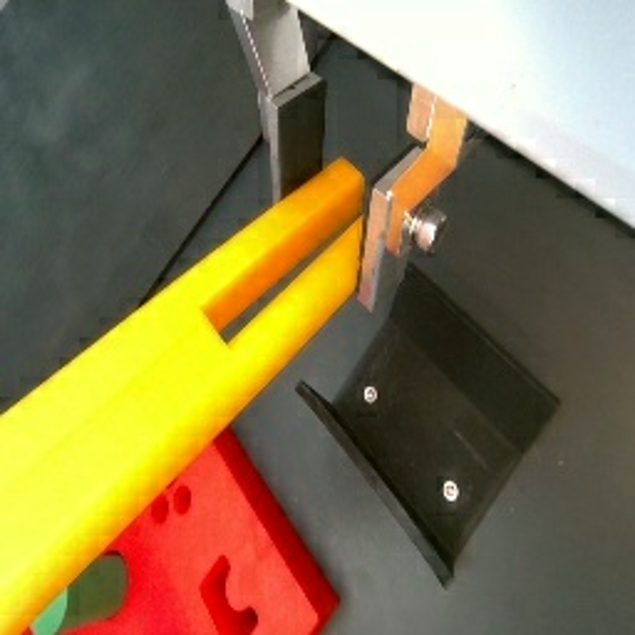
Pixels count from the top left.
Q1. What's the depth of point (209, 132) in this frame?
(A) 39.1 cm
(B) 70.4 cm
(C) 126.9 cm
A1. (A)

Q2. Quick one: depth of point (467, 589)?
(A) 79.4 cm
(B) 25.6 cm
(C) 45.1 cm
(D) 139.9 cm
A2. (B)

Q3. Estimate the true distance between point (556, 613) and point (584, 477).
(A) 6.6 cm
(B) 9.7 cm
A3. (A)

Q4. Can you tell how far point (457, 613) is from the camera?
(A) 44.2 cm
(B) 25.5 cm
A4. (B)

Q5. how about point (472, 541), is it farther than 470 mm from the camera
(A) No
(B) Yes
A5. (A)

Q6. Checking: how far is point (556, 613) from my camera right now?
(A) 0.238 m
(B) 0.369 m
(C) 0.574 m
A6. (A)

